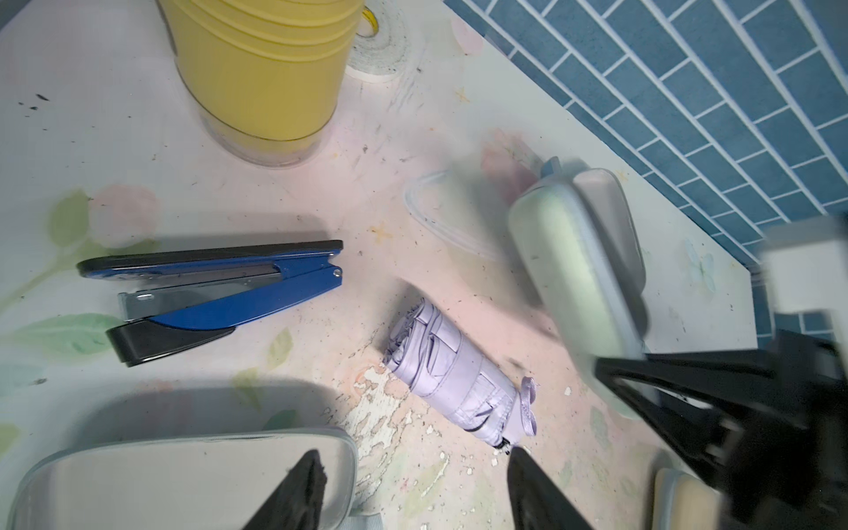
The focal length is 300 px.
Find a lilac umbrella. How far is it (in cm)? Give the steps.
Position in the image: (459, 380)
Opposite edges: (439, 412), (484, 354)
Apparent size = √((484 − 439)² + (412 − 354)²) = 73 px
Actual size ≈ 6.5 cm
Distance = focal length × actual size / apparent size = 300 × 6.5 / 73 = 26.7 cm
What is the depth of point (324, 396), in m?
0.24
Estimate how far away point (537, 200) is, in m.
0.22
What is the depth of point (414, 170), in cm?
32.5
